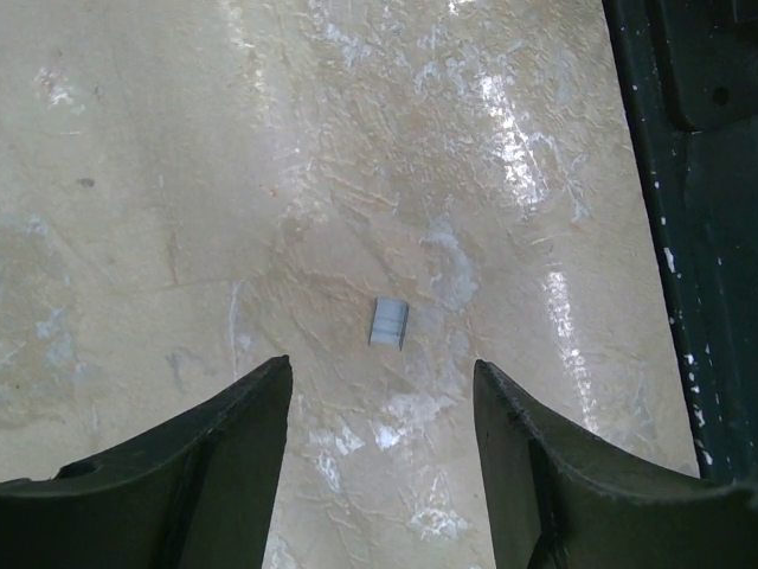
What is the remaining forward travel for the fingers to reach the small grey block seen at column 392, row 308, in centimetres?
4.3

